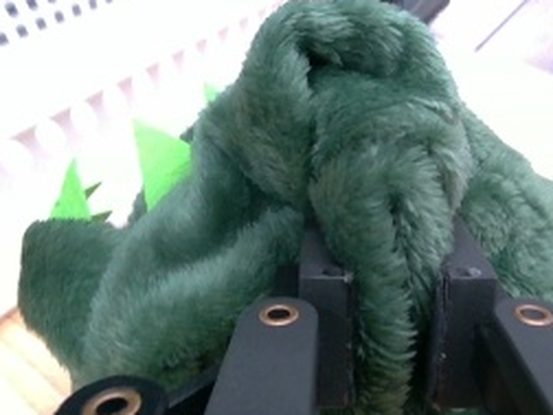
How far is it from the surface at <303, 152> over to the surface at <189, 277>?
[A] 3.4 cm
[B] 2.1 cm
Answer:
[A] 3.4 cm
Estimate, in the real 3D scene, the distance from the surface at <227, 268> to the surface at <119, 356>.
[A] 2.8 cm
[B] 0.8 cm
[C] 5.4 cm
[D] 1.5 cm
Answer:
[A] 2.8 cm
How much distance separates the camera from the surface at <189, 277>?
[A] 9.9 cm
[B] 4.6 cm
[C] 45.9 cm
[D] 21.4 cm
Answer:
[A] 9.9 cm
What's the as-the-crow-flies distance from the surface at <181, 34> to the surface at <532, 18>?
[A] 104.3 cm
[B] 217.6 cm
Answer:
[B] 217.6 cm
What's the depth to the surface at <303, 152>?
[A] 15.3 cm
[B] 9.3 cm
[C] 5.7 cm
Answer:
[B] 9.3 cm
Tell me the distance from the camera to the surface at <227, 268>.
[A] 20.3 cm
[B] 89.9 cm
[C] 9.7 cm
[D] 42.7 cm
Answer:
[C] 9.7 cm
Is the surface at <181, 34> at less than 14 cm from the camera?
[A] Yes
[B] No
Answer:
[B] No
